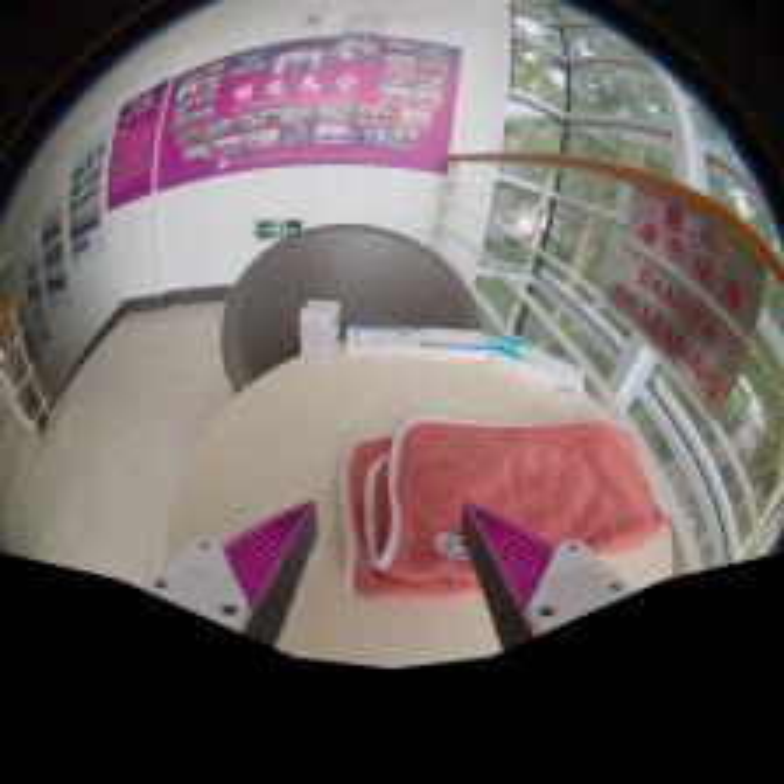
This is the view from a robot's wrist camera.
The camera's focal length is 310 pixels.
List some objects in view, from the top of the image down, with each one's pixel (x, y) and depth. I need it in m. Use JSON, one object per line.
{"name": "green exit sign", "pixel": [267, 229], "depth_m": 1.845}
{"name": "gray chair", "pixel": [376, 278], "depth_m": 1.004}
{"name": "white box", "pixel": [320, 320], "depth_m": 0.369}
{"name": "white box", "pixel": [362, 341], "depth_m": 0.430}
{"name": "white box", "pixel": [439, 344], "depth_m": 0.446}
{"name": "white box", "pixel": [523, 358], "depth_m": 0.440}
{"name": "red towel", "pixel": [579, 481], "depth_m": 0.274}
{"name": "red towel", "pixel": [362, 579], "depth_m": 0.185}

